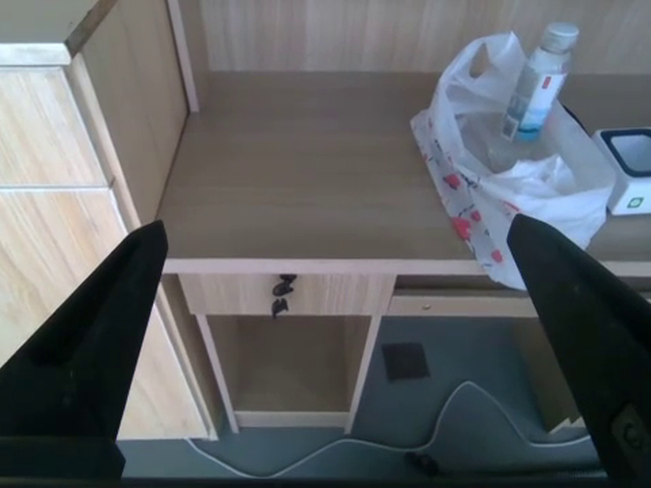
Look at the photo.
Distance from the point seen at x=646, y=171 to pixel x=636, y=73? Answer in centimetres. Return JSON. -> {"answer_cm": 36.4}
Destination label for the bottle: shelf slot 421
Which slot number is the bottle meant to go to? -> Slot 421
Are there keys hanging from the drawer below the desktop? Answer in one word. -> Yes
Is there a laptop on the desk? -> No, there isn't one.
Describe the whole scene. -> Two dark gripper fingers frame a light wood-toned desk with a drawer and an open compartment beneath it. A white plastic bag with red prints sits on the right side of the desktop with a clear bottle, next to a white device with a dark top. A white cable runs across the grey floor below.
